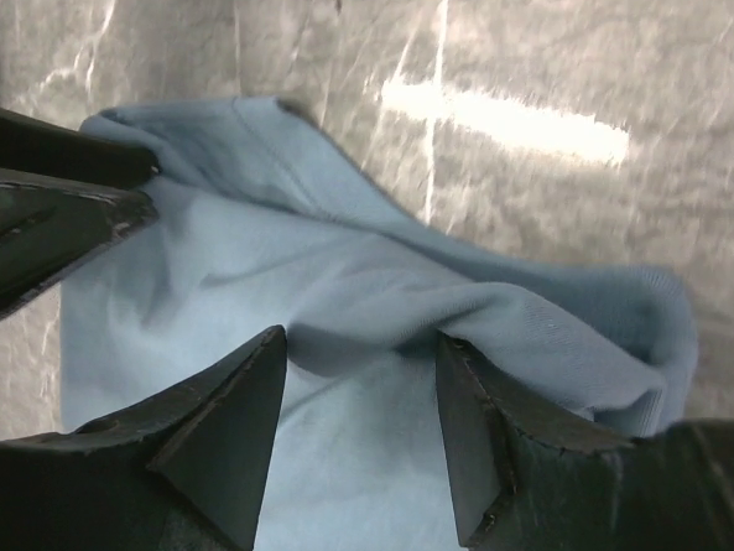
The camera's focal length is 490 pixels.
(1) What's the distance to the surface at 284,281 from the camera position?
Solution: approximately 18.7 centimeters
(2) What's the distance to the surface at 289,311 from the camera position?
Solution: approximately 17.9 centimeters
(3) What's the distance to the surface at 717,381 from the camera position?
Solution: approximately 12.9 centimeters
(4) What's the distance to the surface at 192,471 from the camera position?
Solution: approximately 7.6 centimeters
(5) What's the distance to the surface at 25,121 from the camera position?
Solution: approximately 21.5 centimeters
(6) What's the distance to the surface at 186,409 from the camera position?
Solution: approximately 8.4 centimeters
